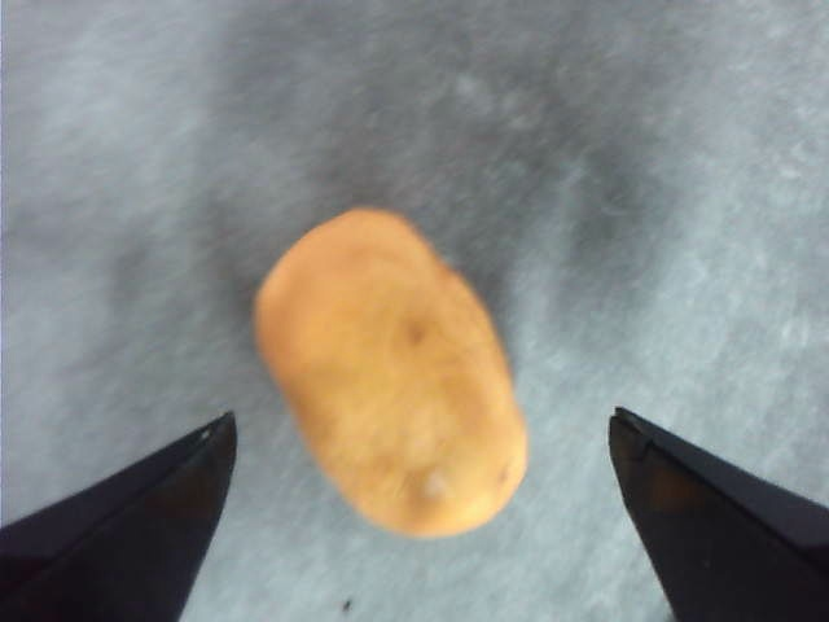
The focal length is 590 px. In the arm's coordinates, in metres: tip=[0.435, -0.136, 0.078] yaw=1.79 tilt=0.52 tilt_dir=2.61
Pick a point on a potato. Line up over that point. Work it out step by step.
Potato: pixel (378, 344)
Where the gripper would land: (415, 426)
Gap right in the picture ≈ -0.008 m
Gap up in the picture ≈ 0.020 m
Picture right, in the arm's axes = (cos(yaw), sin(yaw)) = (cos(1.79), sin(1.79)) = (-0.217, 0.976)
Picture up, in the arm's axes = (-sin(yaw), cos(yaw)) = (-0.976, -0.217)
Move = gap right × picture right + gap up × picture up = -0.008 × (-0.217, 0.976) + 0.020 × (-0.976, -0.217) = (-0.018, -0.012) m
Goal = tip + move = (0.435, -0.136) + (-0.018, -0.012) = (0.417, -0.148) m
Length of the move = √((-0.018)² + (-0.012)²) = 0.022 m
Lined up before moving (within 0.02 m)? 0.022 ≥ 0.02, so no
